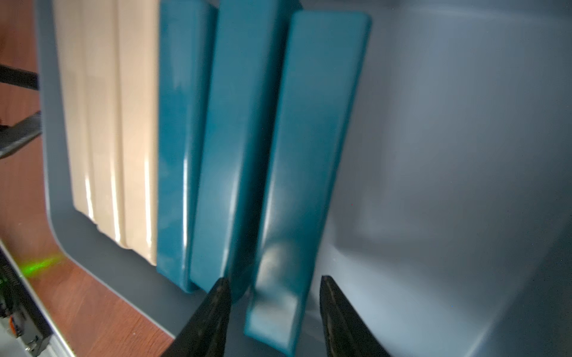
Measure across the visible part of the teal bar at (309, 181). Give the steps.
Actual span ≈ 2.6 cm
Edge pixels: (268, 173), (333, 186)
Span in the image = sqrt((333 - 268)^2 + (186 - 173)^2) = 66 px
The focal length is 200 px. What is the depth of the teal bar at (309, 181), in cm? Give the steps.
Distance from the camera = focal length * actual span / span in the image = 200 * 2.6 / 66 = 7.9 cm
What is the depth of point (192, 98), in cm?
9.1
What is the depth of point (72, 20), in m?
0.111
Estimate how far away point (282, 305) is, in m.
0.089
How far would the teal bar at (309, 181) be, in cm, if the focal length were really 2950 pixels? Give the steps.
Distance from the camera = focal length * actual span / span in the image = 2950 * 2.6 / 66 = 116.2 cm
